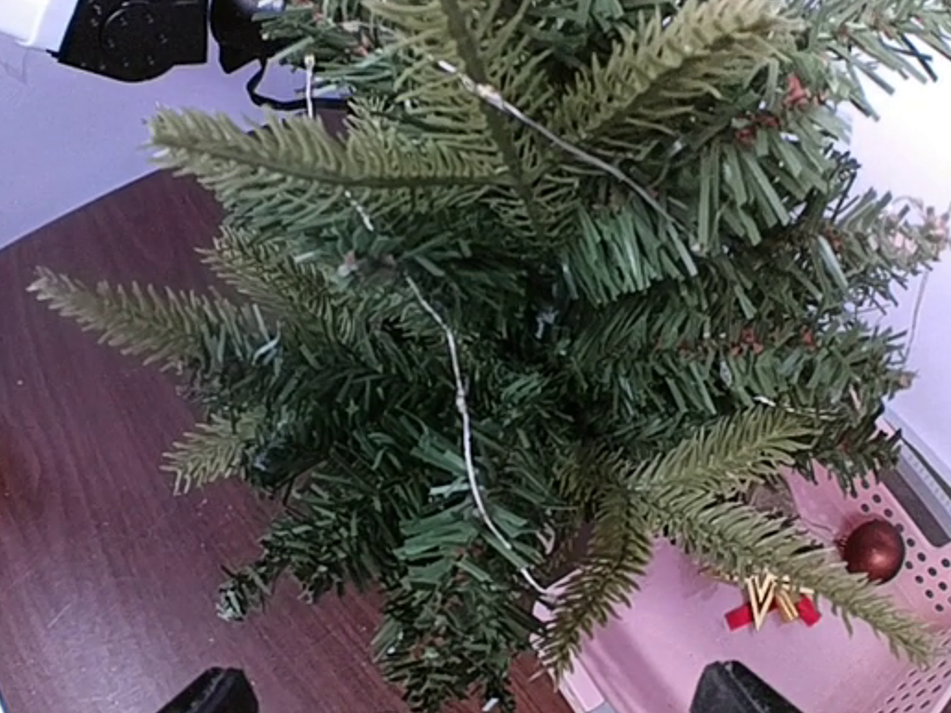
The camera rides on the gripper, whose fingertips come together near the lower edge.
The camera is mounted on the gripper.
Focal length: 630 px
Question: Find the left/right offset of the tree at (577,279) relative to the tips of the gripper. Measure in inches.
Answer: 1.0 in to the right

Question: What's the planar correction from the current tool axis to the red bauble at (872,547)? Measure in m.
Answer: 0.288 m to the right; 0.175 m down

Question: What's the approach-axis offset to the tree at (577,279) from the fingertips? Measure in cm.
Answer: 9.0 cm

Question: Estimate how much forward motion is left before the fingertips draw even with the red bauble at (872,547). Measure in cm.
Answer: 22.8 cm

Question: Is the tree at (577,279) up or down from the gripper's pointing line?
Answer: up

